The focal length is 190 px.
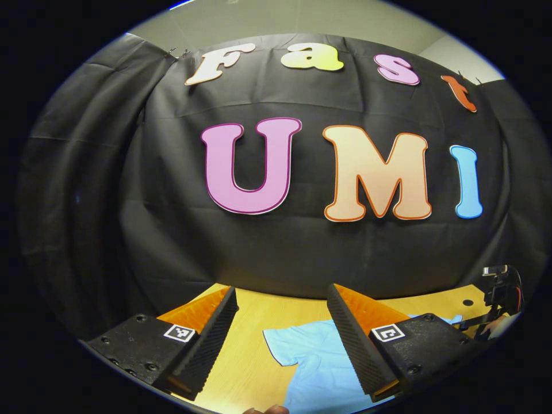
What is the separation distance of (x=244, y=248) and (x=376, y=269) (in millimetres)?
405

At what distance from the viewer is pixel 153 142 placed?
1.886ft

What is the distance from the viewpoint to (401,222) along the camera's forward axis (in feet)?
1.386

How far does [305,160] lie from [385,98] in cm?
39.1

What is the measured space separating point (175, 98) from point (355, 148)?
0.763 m

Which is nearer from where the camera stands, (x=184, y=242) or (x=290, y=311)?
(x=290, y=311)

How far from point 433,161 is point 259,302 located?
0.739m

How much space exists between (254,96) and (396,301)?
2.974ft

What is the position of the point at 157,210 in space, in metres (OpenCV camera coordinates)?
(-0.445, 0.011, 0.584)

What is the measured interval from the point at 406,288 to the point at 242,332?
1.717 feet

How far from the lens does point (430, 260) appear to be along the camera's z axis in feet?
1.326

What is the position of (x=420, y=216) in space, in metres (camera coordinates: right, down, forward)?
(0.411, 0.029, 0.404)

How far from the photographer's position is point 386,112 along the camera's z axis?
426mm

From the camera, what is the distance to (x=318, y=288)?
0.509 meters

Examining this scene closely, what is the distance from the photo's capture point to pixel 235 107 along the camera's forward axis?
0.518 m

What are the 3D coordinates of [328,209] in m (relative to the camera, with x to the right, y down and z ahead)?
(0.138, 0.008, 0.468)

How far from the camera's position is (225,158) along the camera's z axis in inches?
20.43

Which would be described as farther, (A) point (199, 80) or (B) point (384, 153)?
(A) point (199, 80)

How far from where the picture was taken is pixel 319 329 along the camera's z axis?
1.173ft

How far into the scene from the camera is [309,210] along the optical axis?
482 millimetres
